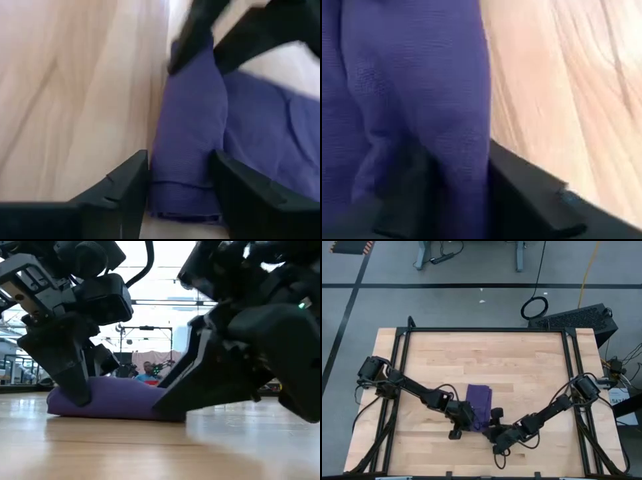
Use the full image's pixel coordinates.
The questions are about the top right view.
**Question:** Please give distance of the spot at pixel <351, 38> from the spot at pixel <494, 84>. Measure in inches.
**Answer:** They're about 1.9 inches apart.

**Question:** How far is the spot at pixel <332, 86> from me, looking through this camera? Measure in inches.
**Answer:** I'd estimate 4.2 inches.

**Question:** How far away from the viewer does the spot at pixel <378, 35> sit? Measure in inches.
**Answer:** The camera is 4.6 inches from the spot at pixel <378, 35>.

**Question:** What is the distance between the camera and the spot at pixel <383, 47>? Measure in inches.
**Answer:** Somewhere near 4.6 inches.

